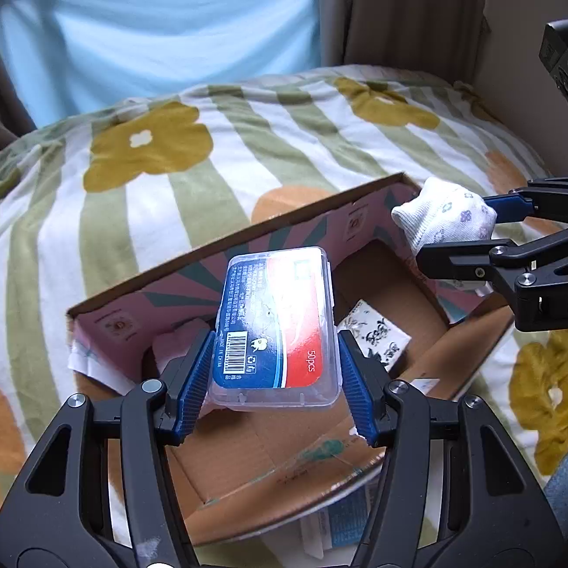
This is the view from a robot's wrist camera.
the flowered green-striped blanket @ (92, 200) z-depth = 33.0 cm
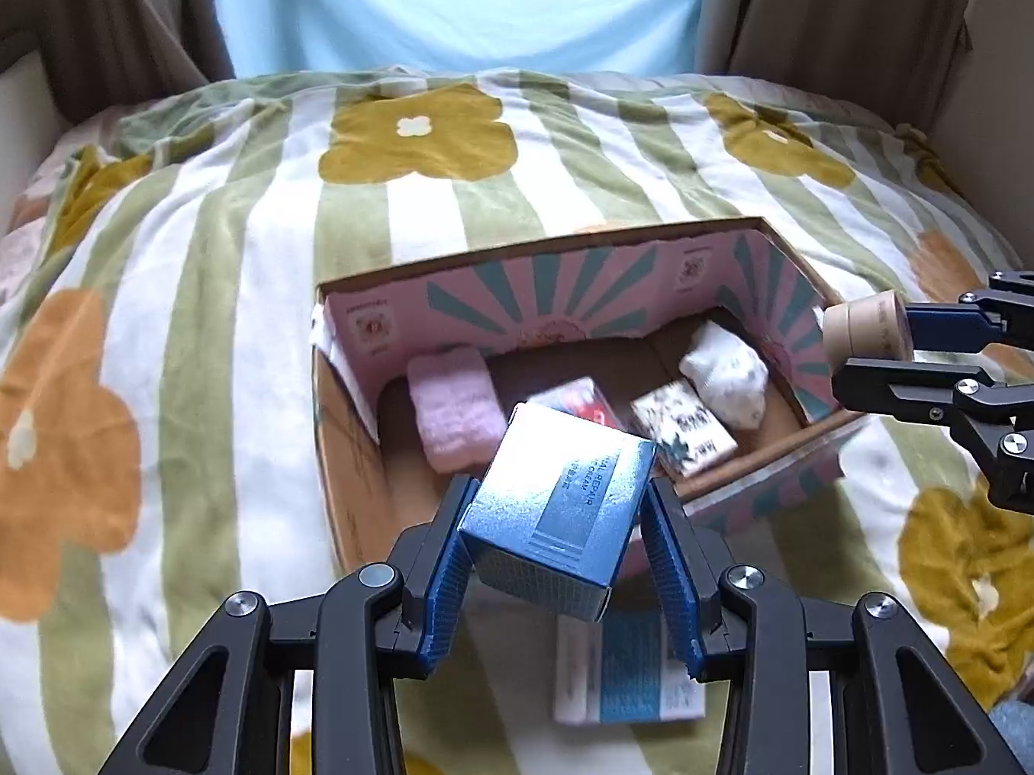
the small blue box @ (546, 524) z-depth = 10.1 cm
